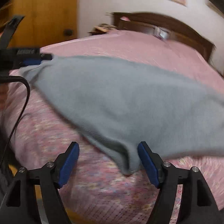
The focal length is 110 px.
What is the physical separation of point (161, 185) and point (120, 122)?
8.9 centimetres

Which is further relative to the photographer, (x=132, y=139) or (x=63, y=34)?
(x=63, y=34)

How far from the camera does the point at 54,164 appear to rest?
68mm

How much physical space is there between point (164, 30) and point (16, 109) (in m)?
2.29

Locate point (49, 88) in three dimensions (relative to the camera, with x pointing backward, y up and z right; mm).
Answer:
(-182, 46, -121)

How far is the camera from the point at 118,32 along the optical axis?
55.14 inches

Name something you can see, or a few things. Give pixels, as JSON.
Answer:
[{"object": "soft grey fleece pants", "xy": [136, 103]}]

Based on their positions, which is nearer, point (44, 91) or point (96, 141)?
point (96, 141)

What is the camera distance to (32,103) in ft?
0.56

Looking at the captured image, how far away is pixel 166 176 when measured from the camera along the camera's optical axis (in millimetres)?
59

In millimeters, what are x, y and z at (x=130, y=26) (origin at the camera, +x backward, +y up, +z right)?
(-1601, 1688, 374)

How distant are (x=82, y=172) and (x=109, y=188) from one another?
1.38 inches

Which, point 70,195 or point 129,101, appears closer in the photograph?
point 70,195

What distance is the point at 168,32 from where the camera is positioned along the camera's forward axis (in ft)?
4.50

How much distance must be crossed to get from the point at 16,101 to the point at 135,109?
0.824 ft

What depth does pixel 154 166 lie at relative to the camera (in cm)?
7.3

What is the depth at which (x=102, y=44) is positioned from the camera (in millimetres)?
464

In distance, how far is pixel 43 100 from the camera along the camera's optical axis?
17.7 centimetres
